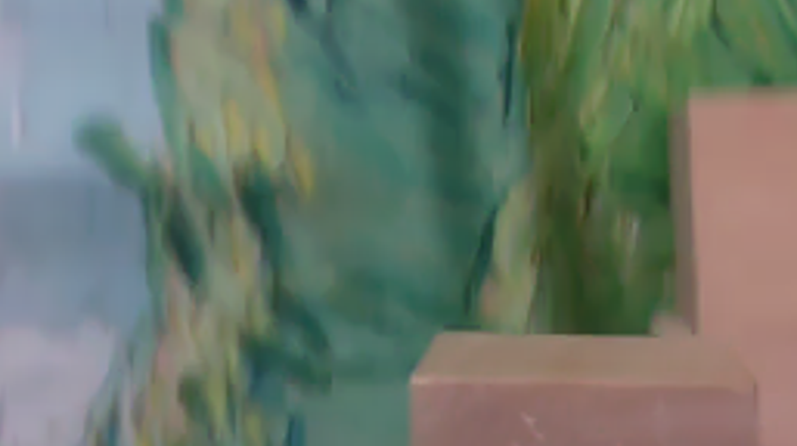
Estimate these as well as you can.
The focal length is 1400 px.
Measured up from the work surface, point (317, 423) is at 0.000 m.
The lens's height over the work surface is 0.376 m.
